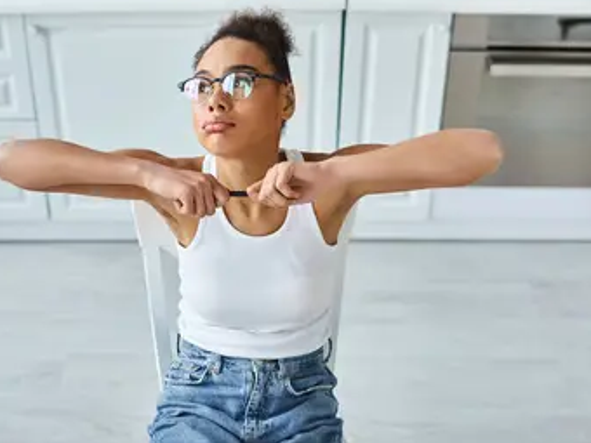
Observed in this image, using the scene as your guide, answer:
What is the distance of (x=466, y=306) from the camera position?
2.95 meters

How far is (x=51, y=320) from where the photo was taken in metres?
2.83

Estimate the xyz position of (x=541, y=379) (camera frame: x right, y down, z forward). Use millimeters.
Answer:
(626, 404, 2684)

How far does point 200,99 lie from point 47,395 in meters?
1.29

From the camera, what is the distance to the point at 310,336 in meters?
1.68

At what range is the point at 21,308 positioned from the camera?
2.88 meters

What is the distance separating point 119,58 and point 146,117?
0.19m

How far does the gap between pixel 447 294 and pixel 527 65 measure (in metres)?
0.67

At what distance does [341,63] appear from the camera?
287 cm

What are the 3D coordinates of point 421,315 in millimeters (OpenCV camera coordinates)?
(349, 261, 2904)

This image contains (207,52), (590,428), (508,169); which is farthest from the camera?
(508,169)

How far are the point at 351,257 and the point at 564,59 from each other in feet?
2.68

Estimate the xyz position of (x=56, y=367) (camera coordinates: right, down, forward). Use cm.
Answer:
(-62, 38, 266)

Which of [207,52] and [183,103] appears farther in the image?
[183,103]

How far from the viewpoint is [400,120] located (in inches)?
116

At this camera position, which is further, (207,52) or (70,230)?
(70,230)

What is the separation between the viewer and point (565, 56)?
2.87 meters

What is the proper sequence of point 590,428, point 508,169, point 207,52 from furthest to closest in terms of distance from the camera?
point 508,169 → point 590,428 → point 207,52

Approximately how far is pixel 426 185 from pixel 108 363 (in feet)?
4.39

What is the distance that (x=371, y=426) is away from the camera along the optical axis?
98.8 inches

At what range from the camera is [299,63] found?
286 centimetres

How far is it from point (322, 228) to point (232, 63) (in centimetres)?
29

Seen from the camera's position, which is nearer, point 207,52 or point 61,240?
point 207,52
